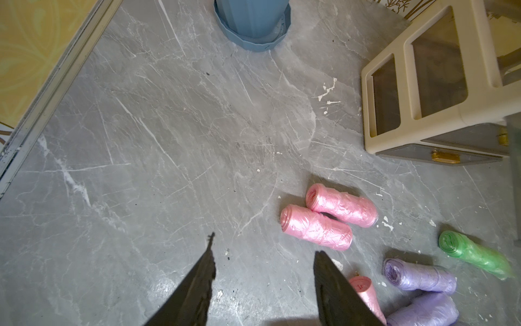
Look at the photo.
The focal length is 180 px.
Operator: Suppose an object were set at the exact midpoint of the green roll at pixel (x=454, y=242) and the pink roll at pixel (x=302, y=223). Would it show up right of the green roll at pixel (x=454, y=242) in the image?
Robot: No.
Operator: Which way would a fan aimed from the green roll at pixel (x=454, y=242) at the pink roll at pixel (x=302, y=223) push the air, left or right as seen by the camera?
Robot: Left.
